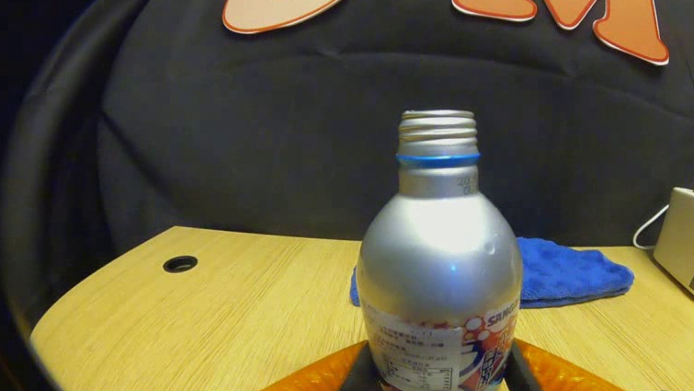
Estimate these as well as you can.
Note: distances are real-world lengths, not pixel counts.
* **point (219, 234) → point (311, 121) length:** 268 mm
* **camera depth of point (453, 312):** 74 mm
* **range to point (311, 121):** 394 mm
